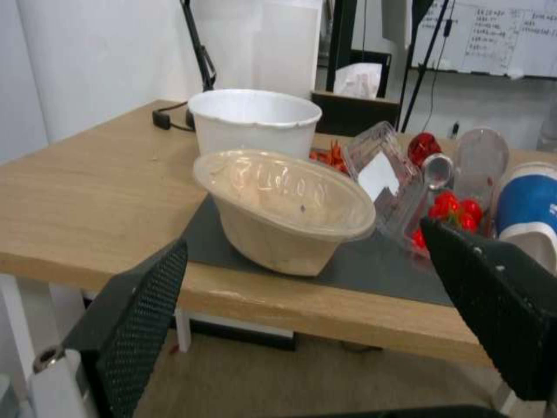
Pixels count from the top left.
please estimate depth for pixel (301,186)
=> The depth is 34 centimeters.
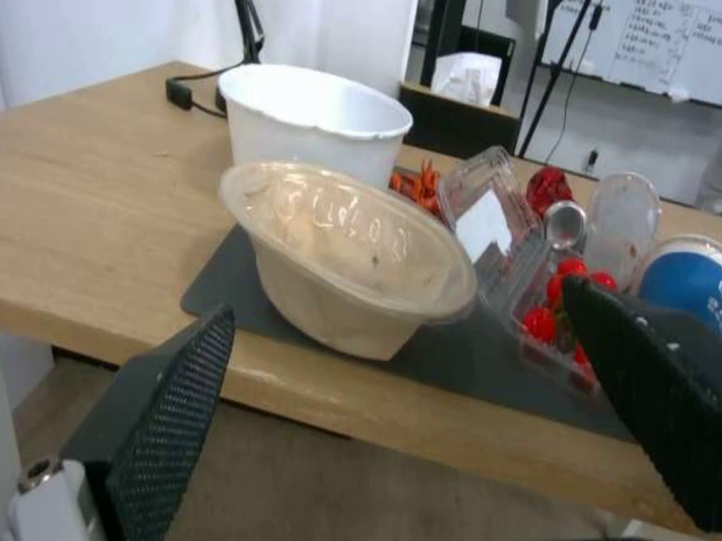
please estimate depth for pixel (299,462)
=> The depth is 106 centimeters.
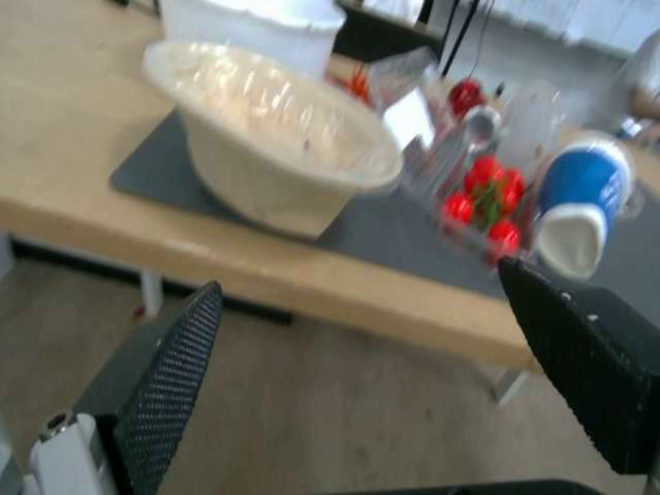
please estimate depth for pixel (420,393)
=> The depth is 110 centimeters.
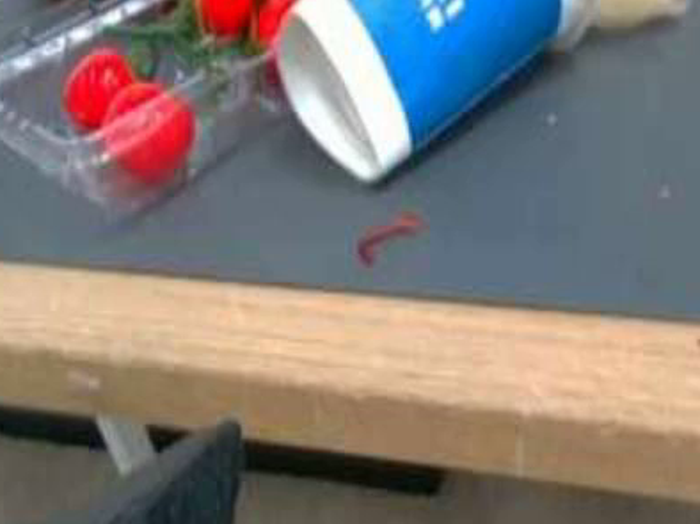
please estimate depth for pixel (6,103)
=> The depth is 38 centimeters.
